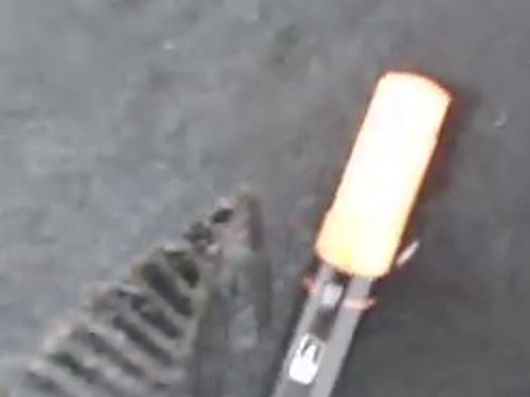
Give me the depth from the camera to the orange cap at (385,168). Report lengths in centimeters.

About 13.4 centimeters.

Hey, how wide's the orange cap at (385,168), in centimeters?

About 1.1 centimeters.

